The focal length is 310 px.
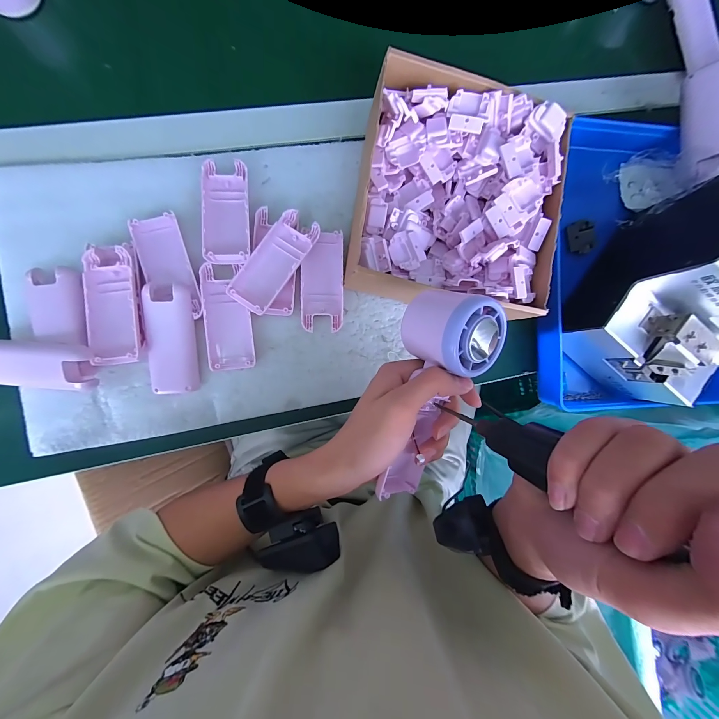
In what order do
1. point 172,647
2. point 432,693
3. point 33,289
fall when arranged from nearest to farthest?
point 432,693, point 172,647, point 33,289

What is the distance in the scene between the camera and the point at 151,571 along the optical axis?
0.235 metres

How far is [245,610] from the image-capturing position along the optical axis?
0.692ft

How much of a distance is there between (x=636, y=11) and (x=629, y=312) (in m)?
0.463

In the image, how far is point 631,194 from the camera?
386 mm

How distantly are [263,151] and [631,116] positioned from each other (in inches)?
18.62

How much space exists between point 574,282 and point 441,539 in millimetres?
332

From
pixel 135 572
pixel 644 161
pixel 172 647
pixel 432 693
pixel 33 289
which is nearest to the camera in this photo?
pixel 432 693

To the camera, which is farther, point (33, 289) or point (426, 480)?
point (426, 480)

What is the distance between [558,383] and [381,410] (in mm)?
237

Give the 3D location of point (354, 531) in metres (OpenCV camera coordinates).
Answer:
(-0.005, 0.171, 0.309)

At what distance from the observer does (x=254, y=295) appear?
1.005ft

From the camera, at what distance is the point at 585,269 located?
374 millimetres

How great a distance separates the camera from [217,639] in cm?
19.1

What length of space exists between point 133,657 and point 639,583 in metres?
0.261

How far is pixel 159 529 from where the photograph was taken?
25.8 centimetres

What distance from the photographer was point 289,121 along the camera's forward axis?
1.120 ft

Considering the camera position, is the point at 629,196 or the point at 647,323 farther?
the point at 629,196

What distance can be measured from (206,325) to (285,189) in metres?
0.166

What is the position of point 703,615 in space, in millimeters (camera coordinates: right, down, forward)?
(105, 78, 95)

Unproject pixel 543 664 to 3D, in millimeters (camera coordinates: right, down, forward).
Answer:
(118, 196, 199)

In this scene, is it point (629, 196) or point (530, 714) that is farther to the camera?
point (629, 196)

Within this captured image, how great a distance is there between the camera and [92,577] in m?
0.240
